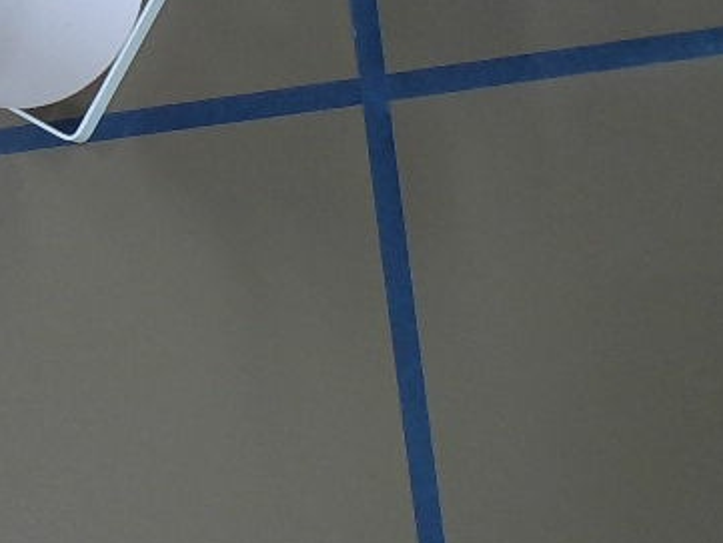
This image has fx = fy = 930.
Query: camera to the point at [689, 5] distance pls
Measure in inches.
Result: Approx. 13.7 inches.
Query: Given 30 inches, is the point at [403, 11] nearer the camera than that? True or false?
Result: True.
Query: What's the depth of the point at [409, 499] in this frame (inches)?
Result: Approx. 14.0 inches.
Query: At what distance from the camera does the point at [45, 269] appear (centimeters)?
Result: Approx. 34.6 centimeters.
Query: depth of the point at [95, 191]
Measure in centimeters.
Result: Approx. 34.5 centimeters.
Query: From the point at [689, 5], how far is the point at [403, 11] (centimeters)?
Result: Approx. 10.2 centimeters.
